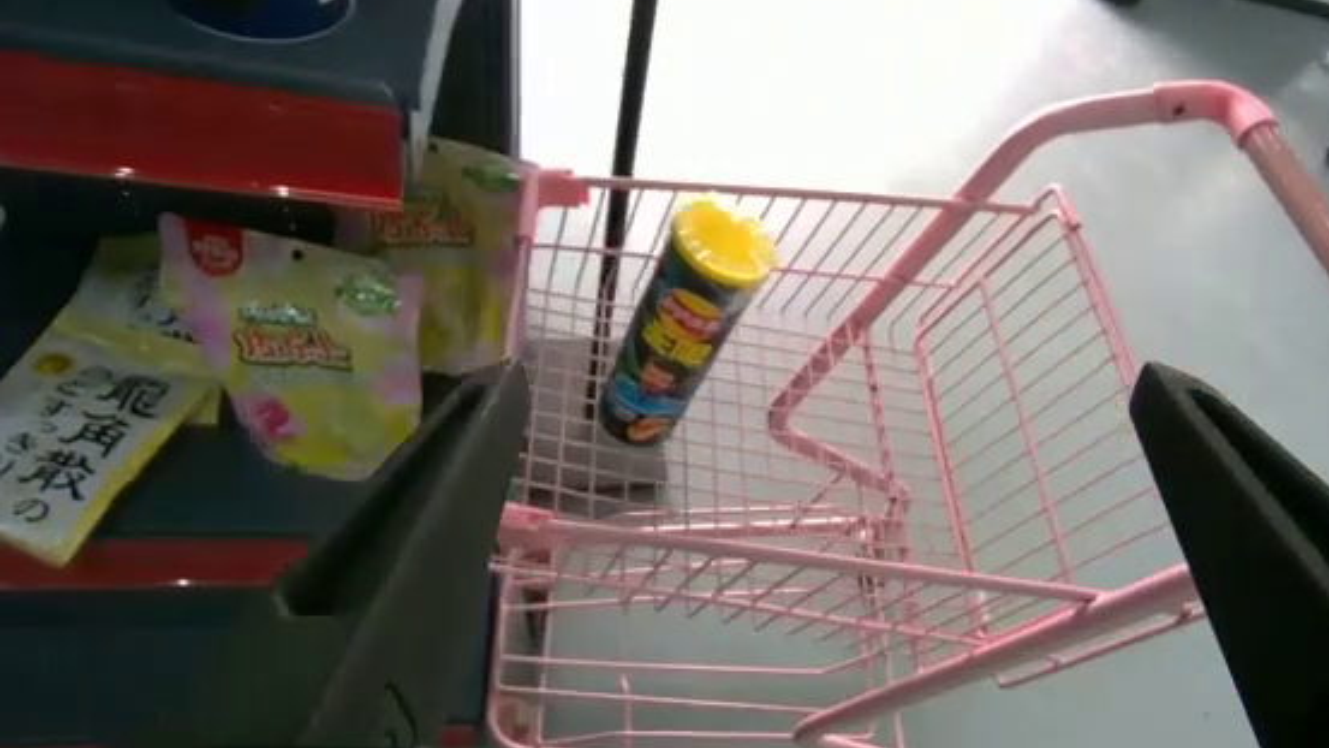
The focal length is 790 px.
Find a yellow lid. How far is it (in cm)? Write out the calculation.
Position in the image: (724, 244)
Edges: (673, 221), (773, 269)
Span in pixels = √((773 - 673)² + (269 - 221)²) = 111 px
Physical span ≈ 6.8 cm
Distance = focal length · physical span / span in pixels = 790 · 6.8 / 111 = 48.4 cm
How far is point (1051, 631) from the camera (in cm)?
51.2
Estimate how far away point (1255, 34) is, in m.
3.071
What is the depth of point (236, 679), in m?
0.069
